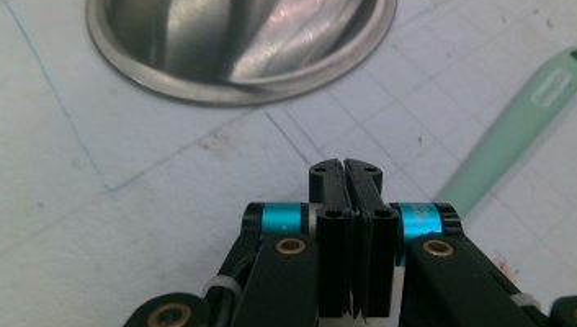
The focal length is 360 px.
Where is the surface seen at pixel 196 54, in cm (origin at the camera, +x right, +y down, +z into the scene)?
(-3.7, -4.5, 15.0)

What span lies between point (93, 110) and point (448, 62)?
14.9 centimetres

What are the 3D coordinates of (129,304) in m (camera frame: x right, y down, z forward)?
(-0.049, 0.044, 0.111)

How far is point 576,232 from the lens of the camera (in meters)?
0.11

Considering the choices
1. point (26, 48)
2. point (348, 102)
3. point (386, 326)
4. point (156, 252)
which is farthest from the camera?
point (26, 48)

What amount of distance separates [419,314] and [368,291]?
1.3cm

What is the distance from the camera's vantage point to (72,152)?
138 millimetres

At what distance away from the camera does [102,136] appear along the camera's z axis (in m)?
0.14

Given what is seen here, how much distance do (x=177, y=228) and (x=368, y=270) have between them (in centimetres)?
7.3

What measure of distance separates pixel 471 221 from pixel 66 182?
0.473 ft

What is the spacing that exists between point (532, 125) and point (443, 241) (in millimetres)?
98

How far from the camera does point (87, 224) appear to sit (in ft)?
0.41

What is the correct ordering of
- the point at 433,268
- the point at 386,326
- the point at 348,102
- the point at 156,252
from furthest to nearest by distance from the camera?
the point at 348,102, the point at 156,252, the point at 386,326, the point at 433,268

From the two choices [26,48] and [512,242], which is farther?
[26,48]

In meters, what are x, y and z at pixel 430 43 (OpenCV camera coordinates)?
(0.064, -0.054, 0.157)

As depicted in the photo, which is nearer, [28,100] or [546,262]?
[546,262]

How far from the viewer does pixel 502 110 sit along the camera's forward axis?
0.452 ft

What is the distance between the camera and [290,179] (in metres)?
0.13

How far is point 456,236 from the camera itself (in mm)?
75

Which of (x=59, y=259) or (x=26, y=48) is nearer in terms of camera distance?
(x=59, y=259)

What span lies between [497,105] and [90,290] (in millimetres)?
162

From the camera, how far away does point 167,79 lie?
0.486ft

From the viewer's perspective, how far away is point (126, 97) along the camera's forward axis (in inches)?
5.87
